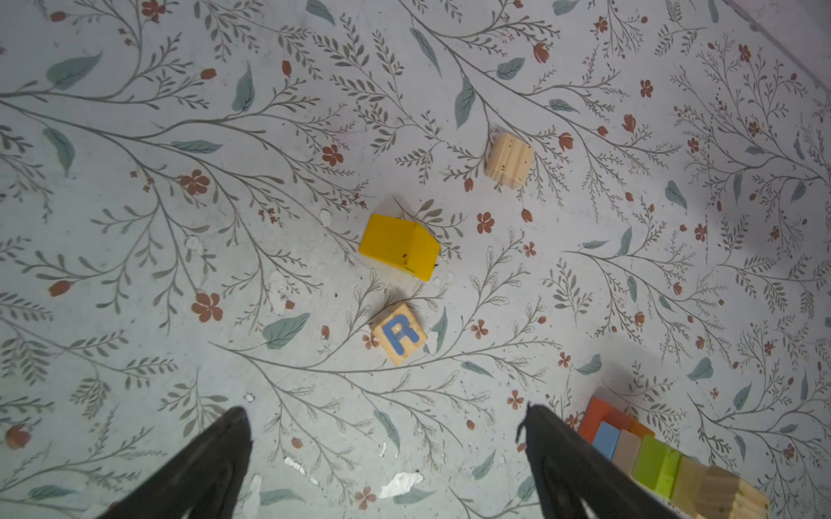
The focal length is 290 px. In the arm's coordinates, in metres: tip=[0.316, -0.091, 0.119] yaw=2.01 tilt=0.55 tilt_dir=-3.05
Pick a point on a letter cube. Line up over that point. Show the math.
Letter cube: pixel (398, 332)
Going straight down, the gripper lands at: (354, 341)
Offset right in the picture ≈ 0.030 m
Offset up in the picture ≈ 0.007 m
Picture right, in the arm's axes = (cos(yaw), sin(yaw)) = (cos(2.01), sin(2.01)) = (-0.425, 0.905)
Picture up, in the arm's axes = (-sin(yaw), cos(yaw)) = (-0.905, -0.425)
Move = offset right × picture right + offset up × picture up = 0.030 × (-0.425, 0.905) + 0.007 × (-0.905, -0.425) = (-0.019, 0.024) m
New position = tip + move = (0.316, -0.091) + (-0.019, 0.024) = (0.297, -0.067) m
Distance to move = √((-0.019)² + 0.024²) = 0.031 m
Lined up before moving (within 0.02 m)? 0.031 ≥ 0.02, so no
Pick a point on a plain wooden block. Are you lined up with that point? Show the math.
Plain wooden block: pixel (507, 163)
Going straight down, the gripper lands at: (354, 341)
Offset right in the picture ≈ 0.117 m
Offset up in the picture ≈ 0.124 m
Picture right, in the arm's axes = (cos(yaw), sin(yaw)) = (cos(2.01), sin(2.01)) = (-0.425, 0.905)
Picture up, in the arm's axes = (-sin(yaw), cos(yaw)) = (-0.905, -0.425)
Move = offset right × picture right + offset up × picture up = 0.117 × (-0.425, 0.905) + 0.124 × (-0.905, -0.425) = (-0.162, 0.053) m
New position = tip + move = (0.316, -0.091) + (-0.162, 0.053) = (0.154, -0.038) m
Distance to move = √((-0.162)² + 0.053²) = 0.170 m
Lined up (within 0.02 m)? 0.170 ≥ 0.02, so no
